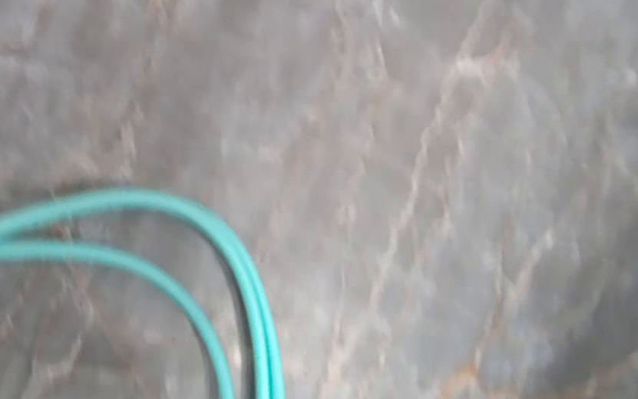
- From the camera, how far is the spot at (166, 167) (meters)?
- Around 0.135 m.
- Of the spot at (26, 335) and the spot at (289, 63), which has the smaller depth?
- Closer: the spot at (26, 335)
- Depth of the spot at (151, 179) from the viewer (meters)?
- Maybe 0.133 m.
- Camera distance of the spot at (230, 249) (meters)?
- Maybe 0.139 m.
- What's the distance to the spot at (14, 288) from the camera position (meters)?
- It's roughly 0.115 m from the lens.
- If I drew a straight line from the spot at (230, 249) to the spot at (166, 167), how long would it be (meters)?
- Around 0.027 m.
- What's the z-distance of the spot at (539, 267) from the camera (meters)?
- I'd estimate 0.189 m.
